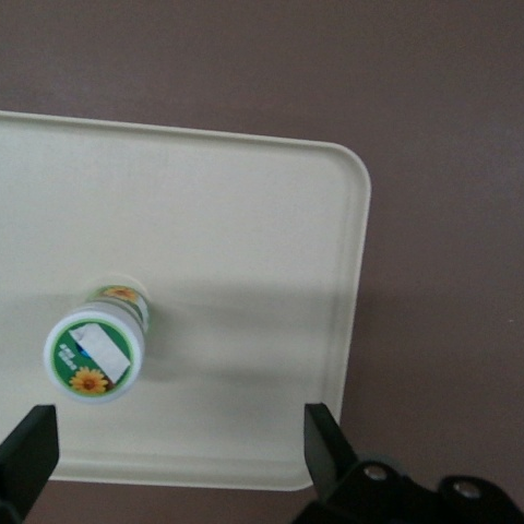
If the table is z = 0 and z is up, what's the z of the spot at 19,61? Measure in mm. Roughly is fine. 0 mm
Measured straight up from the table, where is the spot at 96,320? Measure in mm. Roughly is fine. 83 mm
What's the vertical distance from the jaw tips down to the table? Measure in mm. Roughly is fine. 165 mm
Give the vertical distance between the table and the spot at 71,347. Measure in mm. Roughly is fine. 83 mm
